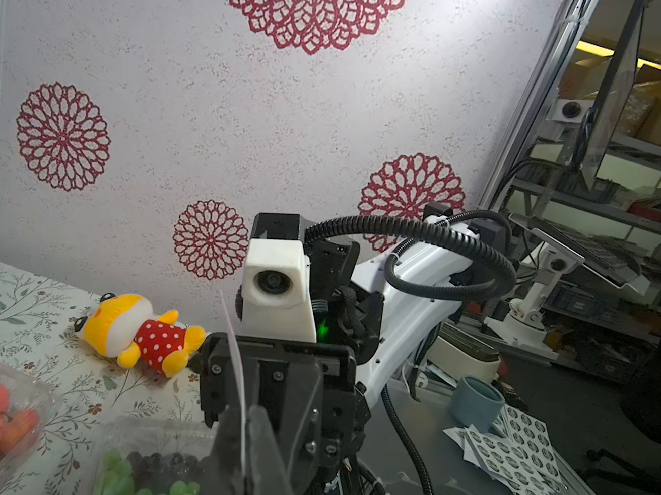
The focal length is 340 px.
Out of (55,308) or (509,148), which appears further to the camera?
(509,148)

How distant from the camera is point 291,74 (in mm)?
623

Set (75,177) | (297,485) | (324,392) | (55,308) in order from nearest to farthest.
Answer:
(297,485) → (324,392) → (55,308) → (75,177)

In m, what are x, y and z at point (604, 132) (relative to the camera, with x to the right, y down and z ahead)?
(0.430, -0.178, 0.663)

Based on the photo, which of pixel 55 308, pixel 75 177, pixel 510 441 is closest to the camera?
pixel 55 308

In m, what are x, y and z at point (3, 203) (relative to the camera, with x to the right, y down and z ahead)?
(-0.703, -0.087, 0.592)

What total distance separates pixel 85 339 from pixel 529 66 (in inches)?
34.64

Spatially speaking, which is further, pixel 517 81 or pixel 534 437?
pixel 534 437

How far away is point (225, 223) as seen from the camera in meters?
0.679

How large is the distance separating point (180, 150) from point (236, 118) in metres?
0.129

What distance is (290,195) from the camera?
0.683m

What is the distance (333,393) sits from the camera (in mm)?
217

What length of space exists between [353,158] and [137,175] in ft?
1.445

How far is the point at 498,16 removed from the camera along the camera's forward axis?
2.149 ft

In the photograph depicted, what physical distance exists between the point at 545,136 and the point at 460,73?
17.9cm

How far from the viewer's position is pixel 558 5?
66.4 centimetres

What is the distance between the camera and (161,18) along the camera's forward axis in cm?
56.0

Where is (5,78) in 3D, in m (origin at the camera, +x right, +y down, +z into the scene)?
(-0.640, -0.317, 0.534)

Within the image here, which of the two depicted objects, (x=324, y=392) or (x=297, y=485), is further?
(x=324, y=392)

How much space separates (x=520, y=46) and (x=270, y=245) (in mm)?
691

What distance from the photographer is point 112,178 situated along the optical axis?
0.619 m

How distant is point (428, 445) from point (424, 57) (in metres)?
0.646

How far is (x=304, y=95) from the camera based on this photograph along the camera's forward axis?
0.636m
